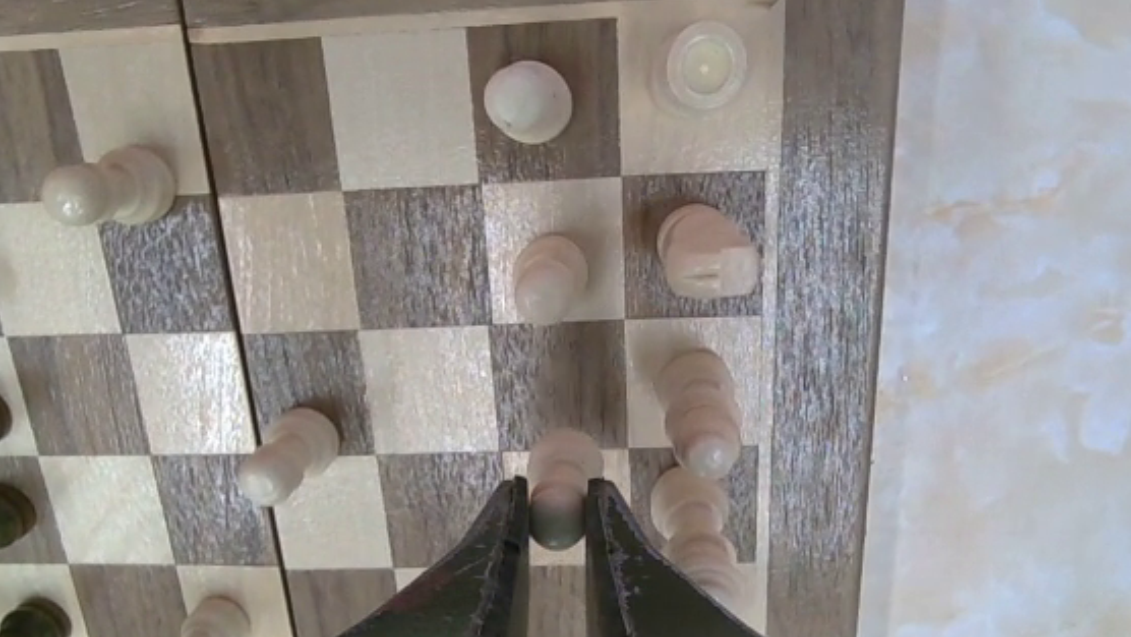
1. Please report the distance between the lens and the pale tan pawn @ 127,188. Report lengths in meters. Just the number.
0.158
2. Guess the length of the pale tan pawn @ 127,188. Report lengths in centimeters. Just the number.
2.7
